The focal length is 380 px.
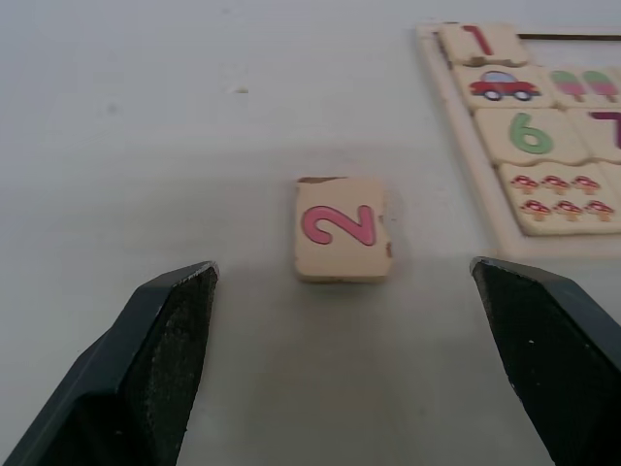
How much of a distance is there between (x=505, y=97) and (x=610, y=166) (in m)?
0.044

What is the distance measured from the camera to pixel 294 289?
0.345 feet

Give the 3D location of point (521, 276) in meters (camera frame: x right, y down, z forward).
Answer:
(0.044, 0.009, 0.078)

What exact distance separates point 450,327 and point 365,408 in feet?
0.102

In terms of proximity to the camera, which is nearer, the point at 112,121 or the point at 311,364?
the point at 311,364

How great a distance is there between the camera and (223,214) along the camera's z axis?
0.117 metres

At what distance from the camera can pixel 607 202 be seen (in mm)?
122

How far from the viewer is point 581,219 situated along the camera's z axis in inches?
4.66

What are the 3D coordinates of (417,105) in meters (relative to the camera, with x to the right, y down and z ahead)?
(0.042, -0.049, 0.148)

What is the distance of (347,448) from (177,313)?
0.161 ft

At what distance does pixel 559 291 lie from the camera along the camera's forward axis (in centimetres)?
7.1

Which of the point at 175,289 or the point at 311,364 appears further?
the point at 311,364

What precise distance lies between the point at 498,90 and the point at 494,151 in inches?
1.37

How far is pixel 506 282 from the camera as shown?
0.084 m

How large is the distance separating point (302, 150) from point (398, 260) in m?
0.050

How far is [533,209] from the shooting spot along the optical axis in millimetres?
119

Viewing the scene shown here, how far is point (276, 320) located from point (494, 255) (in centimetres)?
6.8

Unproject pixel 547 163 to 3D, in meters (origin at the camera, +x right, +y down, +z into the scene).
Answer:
(0.082, -0.024, 0.130)

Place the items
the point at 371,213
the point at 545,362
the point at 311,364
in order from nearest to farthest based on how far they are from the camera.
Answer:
the point at 545,362 < the point at 311,364 < the point at 371,213

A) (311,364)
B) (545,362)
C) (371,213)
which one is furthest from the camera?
(371,213)

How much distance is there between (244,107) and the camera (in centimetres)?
14.3

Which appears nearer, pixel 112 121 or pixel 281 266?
pixel 281 266

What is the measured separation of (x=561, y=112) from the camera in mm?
144
